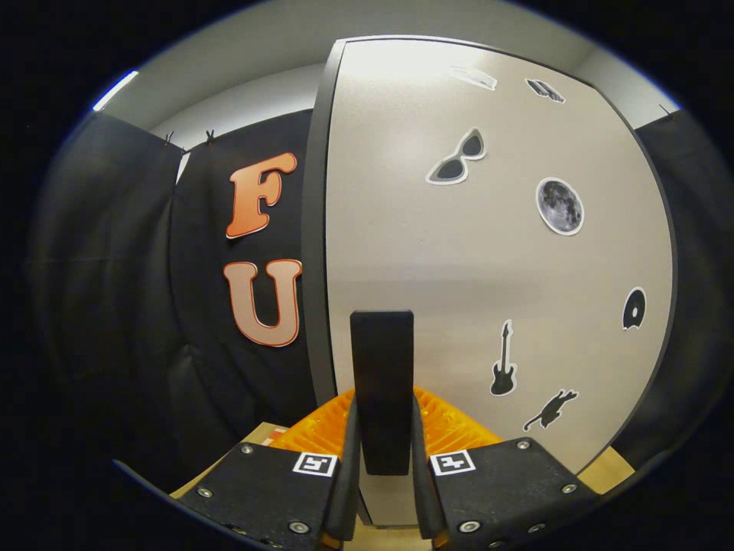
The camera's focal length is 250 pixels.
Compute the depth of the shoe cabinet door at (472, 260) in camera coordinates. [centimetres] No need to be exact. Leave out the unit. 14
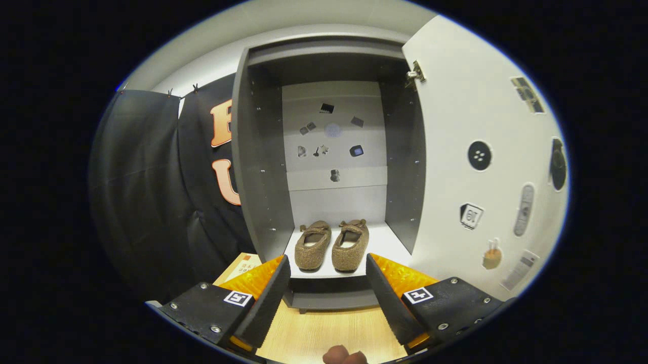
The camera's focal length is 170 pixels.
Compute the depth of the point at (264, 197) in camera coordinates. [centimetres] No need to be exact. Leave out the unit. 34
